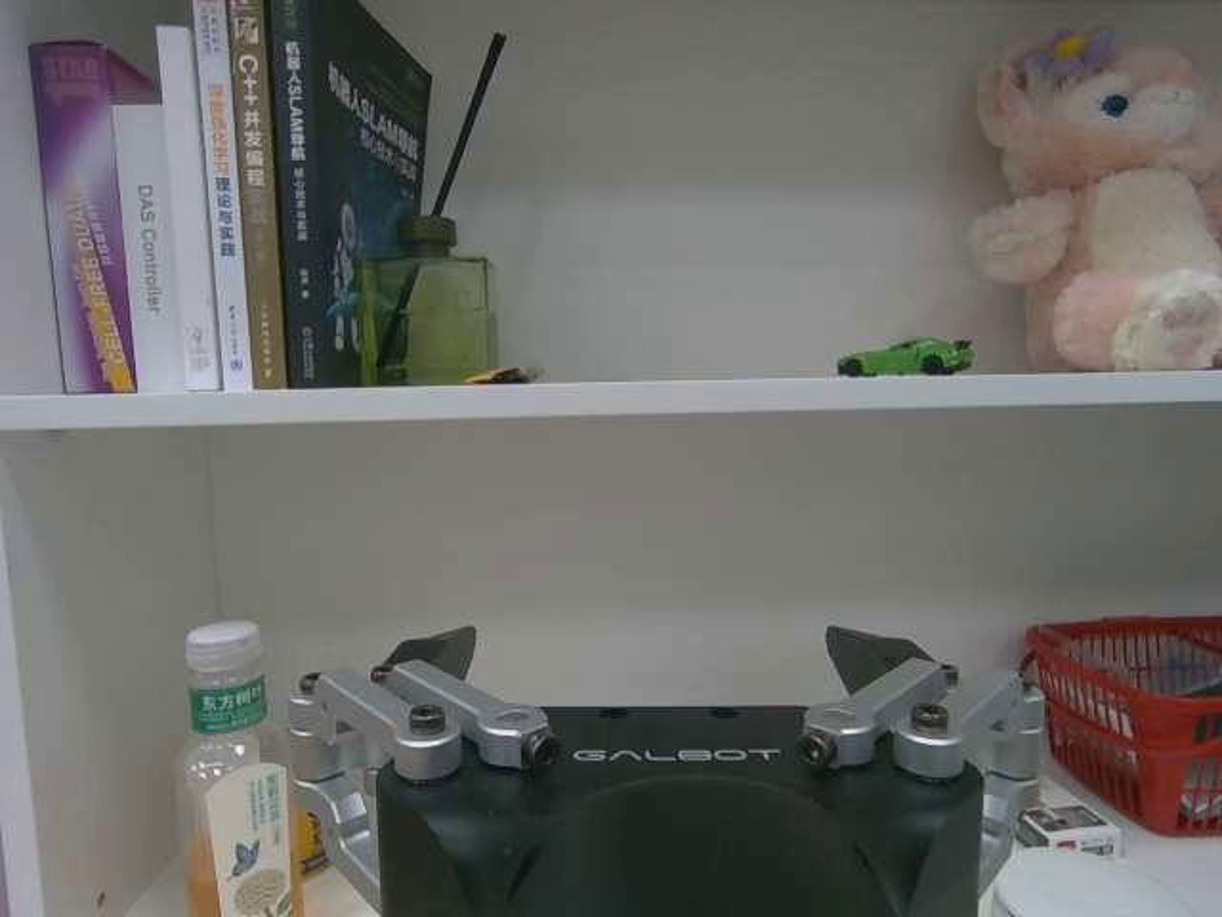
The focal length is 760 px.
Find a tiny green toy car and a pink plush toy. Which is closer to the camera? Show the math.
Tiny green toy car: at (923, 354), depth ~ 46.4 cm
Pink plush toy: at (1104, 132), depth ~ 55.2 cm
Comparison: 46.4 < 55.2
Closer: tiny green toy car
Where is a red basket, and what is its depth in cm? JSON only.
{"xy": [1138, 663], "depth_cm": 70.4}
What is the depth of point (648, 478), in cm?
66.8
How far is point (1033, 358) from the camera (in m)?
0.614
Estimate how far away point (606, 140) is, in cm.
63.4
